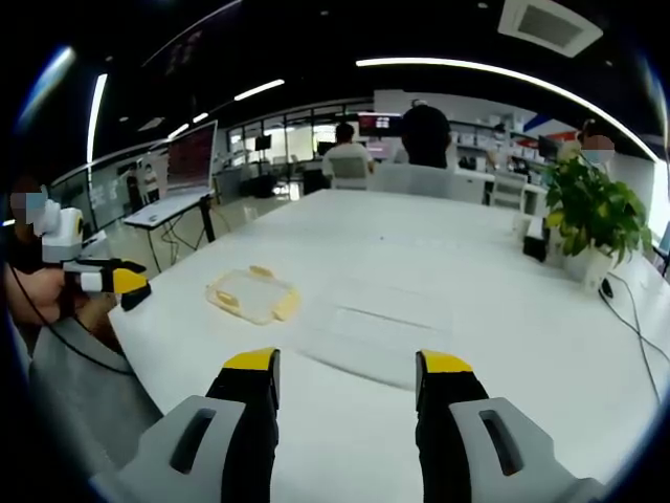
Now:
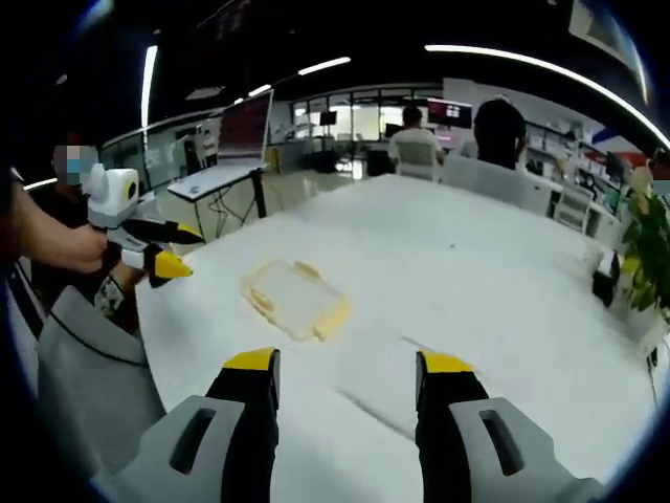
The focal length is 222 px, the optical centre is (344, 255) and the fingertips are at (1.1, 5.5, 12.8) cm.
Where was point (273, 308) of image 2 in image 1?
[238, 304]
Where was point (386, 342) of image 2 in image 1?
[338, 314]
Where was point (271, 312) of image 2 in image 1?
[236, 307]
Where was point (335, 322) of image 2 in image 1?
[292, 307]
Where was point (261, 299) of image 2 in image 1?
[226, 298]
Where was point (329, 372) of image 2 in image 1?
[291, 342]
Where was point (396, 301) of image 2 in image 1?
[341, 285]
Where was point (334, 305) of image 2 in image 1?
[288, 295]
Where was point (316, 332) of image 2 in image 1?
[276, 316]
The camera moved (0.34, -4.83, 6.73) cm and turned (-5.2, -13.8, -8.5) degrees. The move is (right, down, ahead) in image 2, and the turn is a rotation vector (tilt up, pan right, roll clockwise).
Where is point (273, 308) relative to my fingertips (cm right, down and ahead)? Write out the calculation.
In image 1: (238, 304)
Lens distortion: small
Corrected for the turn = (238, 304) rotated by (5.2, 13.8, 8.5) degrees = (295, 269)
Disparity in y = 269 − 308 = -39 px
Pixels from centre = 269 − 255 = 14 px
Depth = (focal length × move down − pixels from centre × move ahead) ÷ disparity = (222 × (-4.83) − 14 × 6.73) ÷ (-39) = (-1072.26 − 94.22) ÷ (-39) = -1166.48 ÷ (-39) = 29.9 cm
Right of the camera ≈ -10.1 cm
Down from the camera ≈ 7.6 cm
From the fingertips = (right, down, depth) − fingertips = (-10.1, 7.6, 29.9) − (1.1, 5.5, 12.8) = (-11.2, 2.1, 17.1) cm
Is that point where the fingertips would close? no
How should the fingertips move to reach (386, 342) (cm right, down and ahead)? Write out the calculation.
In image 1: (338, 314)
Lens distortion: too large to triangulate
Depth ≈ 26.2 cm
Right of the camera ≈ 5.3 cm
Down from the camera ≈ 10.9 cm
From the fingertips = (right, down, depth) − fingertips = (5.3, 10.9, 26.2) − (1.1, 5.5, 12.8) = (4.2, 5.4, 13.4) cm
Is that point where the fingertips would close? no
